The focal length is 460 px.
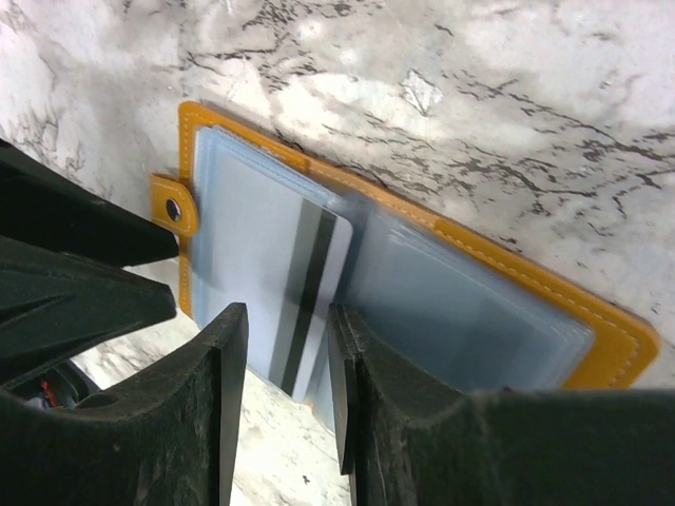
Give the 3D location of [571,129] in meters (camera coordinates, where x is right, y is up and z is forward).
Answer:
(0.051, 0.027, 0.102)

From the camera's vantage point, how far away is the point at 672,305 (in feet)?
0.336

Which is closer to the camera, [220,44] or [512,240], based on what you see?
[512,240]

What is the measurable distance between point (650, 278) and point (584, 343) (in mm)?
19

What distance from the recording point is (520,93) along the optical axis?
4.14 inches

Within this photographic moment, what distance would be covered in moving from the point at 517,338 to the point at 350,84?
0.081 m

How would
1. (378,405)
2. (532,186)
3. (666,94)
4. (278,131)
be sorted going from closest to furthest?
(378,405) → (666,94) → (532,186) → (278,131)

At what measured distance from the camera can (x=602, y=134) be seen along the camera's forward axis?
3.89 inches

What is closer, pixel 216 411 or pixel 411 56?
pixel 216 411

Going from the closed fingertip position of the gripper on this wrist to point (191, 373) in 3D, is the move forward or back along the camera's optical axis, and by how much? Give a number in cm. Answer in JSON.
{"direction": "back", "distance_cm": 6.4}

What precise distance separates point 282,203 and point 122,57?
0.107 m

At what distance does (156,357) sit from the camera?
0.901 ft

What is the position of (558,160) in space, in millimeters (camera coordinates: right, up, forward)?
(49, 21, 106)

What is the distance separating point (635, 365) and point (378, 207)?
74 mm

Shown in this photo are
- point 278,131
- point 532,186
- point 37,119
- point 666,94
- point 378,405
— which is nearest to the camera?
point 378,405

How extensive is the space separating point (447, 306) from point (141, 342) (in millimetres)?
221

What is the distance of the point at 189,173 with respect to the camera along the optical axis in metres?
0.177

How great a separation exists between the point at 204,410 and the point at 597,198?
9.3 cm

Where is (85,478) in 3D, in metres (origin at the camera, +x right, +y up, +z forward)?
(-0.024, -0.022, 0.042)

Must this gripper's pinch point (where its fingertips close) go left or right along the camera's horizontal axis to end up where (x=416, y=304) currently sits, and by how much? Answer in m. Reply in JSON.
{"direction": "right", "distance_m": 0.038}

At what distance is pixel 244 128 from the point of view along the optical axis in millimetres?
157

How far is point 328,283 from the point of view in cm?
14.7

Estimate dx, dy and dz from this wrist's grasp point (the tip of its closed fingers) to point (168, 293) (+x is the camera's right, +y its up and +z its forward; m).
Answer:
(-0.047, 0.004, 0.018)

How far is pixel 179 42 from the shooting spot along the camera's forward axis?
164 millimetres

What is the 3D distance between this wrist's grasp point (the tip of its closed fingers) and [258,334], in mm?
39

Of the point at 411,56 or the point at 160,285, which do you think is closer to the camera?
the point at 411,56

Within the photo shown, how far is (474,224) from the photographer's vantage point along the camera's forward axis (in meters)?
0.123
